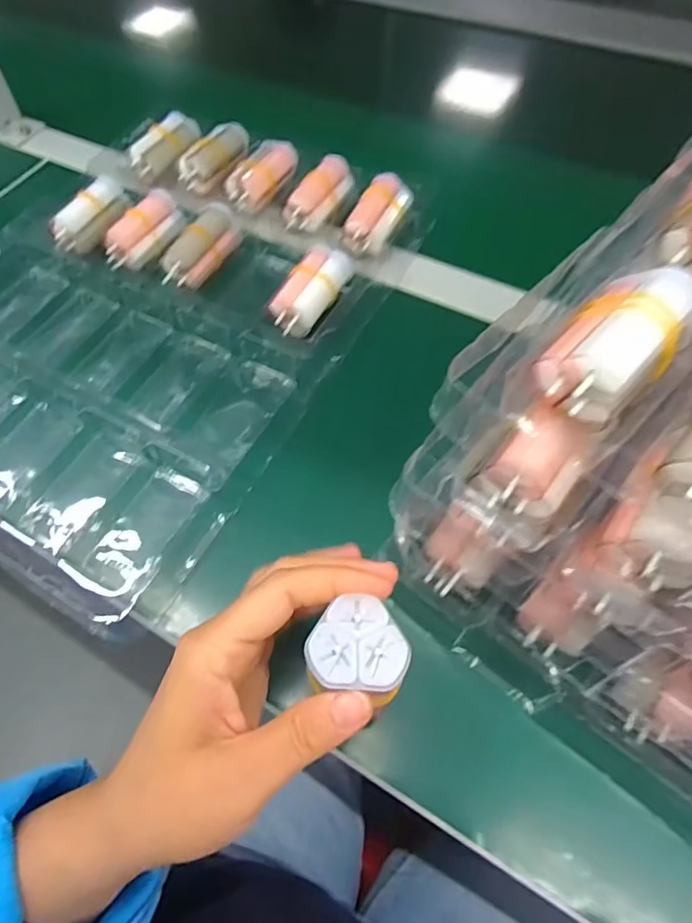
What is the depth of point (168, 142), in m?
0.457
